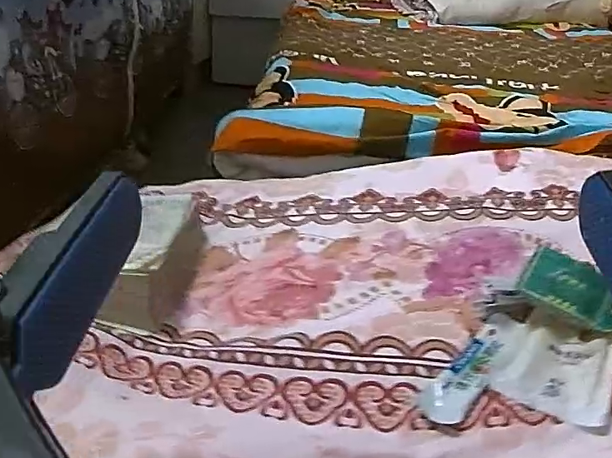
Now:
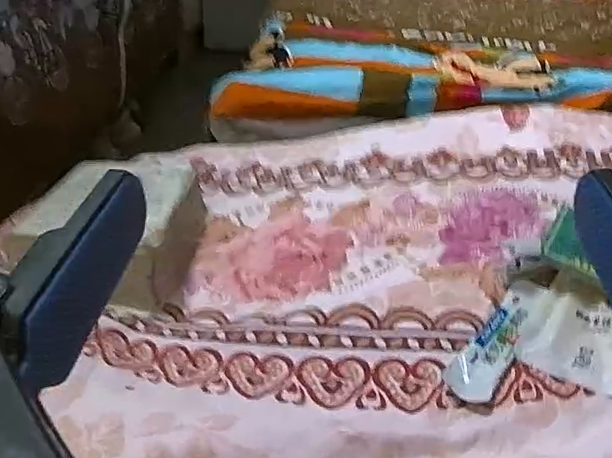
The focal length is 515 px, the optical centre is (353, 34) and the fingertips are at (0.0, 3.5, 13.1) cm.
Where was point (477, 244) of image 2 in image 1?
[459, 280]
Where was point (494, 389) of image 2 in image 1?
[464, 413]
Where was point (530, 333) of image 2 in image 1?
[503, 364]
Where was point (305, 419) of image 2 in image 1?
[287, 433]
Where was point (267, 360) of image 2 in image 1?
[254, 378]
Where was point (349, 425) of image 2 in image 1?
[327, 440]
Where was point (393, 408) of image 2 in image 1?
[368, 427]
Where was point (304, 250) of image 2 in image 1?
[295, 280]
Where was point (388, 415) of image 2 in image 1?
[364, 432]
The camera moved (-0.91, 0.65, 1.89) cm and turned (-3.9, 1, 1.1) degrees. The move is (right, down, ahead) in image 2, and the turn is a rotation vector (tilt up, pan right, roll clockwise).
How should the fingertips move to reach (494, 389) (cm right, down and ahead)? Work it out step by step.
Same point in image 1: (464, 413)
Lens distortion: noticeable, but triangulation still works here
Corrected for the turn = (464, 413) rotated by (3.9, -1, -1.1) degrees = (456, 358)
Disparity in x = 456 - 494 = -38 px
Pixels from centre = 456 - 353 = 103 px
Depth = (focal length * move right - pixels from centre * move ahead) / disparity = (515 * (-0.91) - 103 * 1.89) / (-38) = (-468.65 - 194.67) / (-38) = -663.32 / (-38) = 17.5 cm
Right of the camera ≈ 6.0 cm
Down from the camera ≈ 15.2 cm
From the fingertips = (right, down, depth) - fingertips = (6.0, 15.2, 17.5) - (0.0, 3.5, 13.1) = (6.0, 11.7, 4.4) cm
Between the fingers? no
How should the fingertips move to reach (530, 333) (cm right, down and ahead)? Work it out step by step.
Same point in image 1: (503, 364)
Lens distortion: noticeable, but triangulation still works here
Corrected for the turn = (503, 364) rotated by (3.9, -1, -1.1) degrees = (493, 312)
Disparity in x = 493 - 530 = -37 px
Pixels from centre = 493 - 353 = 140 px
Depth = (focal length * move right - pixels from centre * move ahead) / disparity = (515 * (-0.91) - 140 * 1.89) / (-37) = (-468.65 - 264.6) / (-37) = -733.25 / (-37) = 19.8 cm
Right of the camera ≈ 8.2 cm
Down from the camera ≈ 13.9 cm
From the fingertips = (right, down, depth) - fingertips = (8.2, 13.9, 19.8) - (0.0, 3.5, 13.1) = (8.2, 10.4, 6.7) cm
Between the fingers? no
